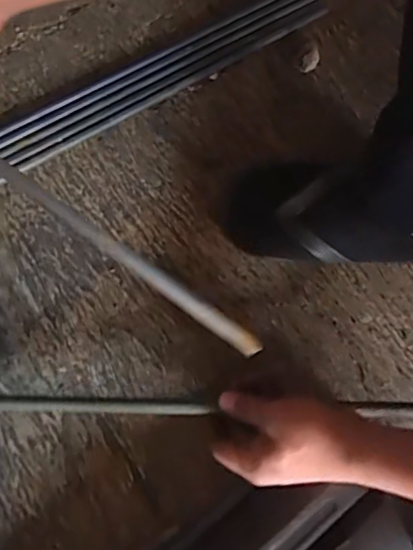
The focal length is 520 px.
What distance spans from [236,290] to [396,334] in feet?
0.547

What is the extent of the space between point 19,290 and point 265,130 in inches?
12.63

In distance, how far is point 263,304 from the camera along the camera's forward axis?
55.8 cm

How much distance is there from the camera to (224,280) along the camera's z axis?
555 millimetres

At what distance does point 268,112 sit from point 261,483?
377mm

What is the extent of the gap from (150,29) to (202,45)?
70 millimetres

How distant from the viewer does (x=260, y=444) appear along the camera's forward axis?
44.0cm

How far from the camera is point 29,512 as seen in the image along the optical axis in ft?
1.631

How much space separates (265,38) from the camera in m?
0.599

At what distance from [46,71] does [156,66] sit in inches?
5.11

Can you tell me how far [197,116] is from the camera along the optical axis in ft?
1.896

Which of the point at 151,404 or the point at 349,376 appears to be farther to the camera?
the point at 349,376

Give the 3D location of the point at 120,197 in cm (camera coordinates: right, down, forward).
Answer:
(-9.6, -9.0, 55.2)

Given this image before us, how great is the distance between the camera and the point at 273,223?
523 mm

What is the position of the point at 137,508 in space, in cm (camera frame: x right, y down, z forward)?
(-6.6, 19.4, 50.8)

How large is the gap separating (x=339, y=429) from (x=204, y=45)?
42.7 centimetres

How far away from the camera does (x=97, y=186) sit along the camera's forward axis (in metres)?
0.550

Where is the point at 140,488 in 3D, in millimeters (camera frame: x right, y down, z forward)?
(-64, 180, 512)

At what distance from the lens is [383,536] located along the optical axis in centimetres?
47.7
